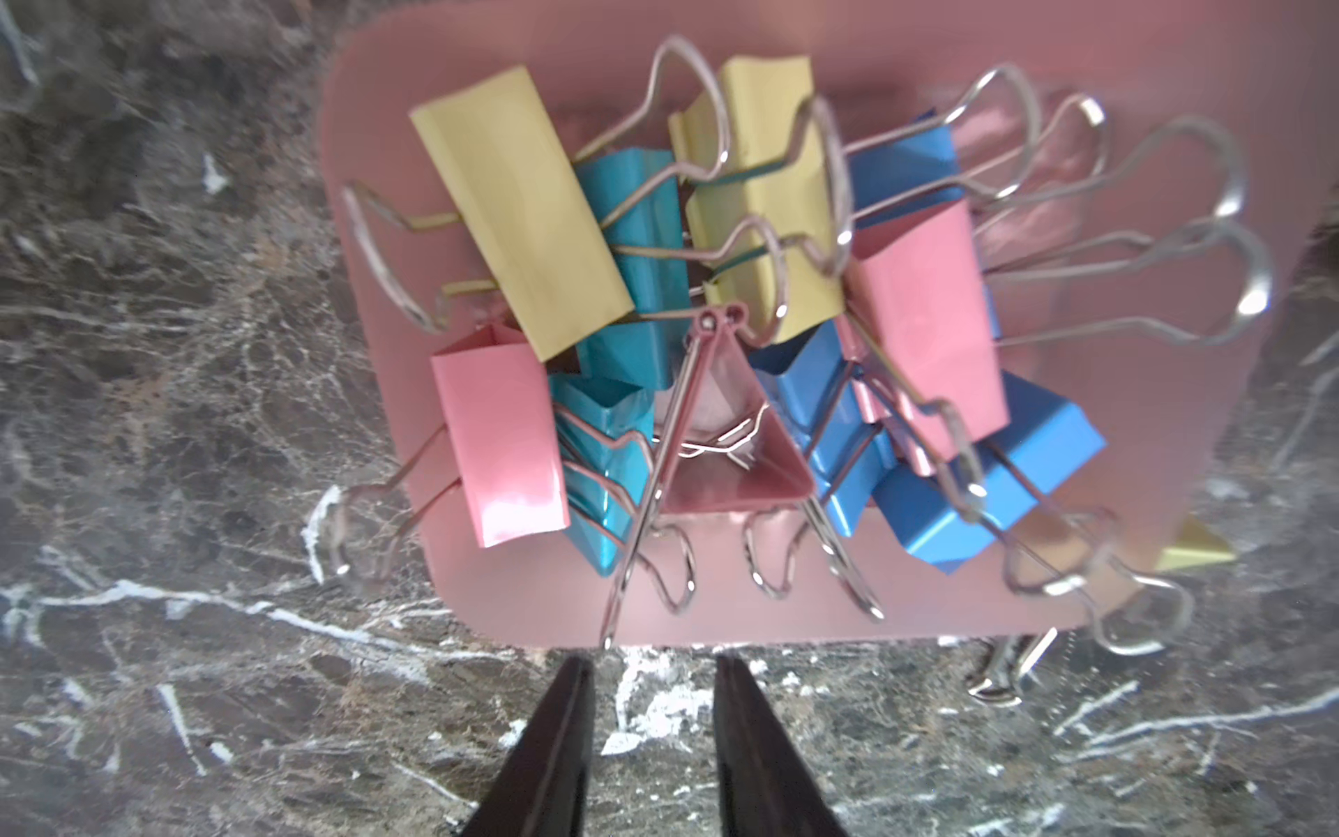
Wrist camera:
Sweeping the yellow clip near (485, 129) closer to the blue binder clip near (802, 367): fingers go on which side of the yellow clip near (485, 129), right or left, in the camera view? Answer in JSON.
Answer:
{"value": "left"}
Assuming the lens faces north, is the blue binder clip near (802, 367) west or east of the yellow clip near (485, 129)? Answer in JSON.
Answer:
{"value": "east"}
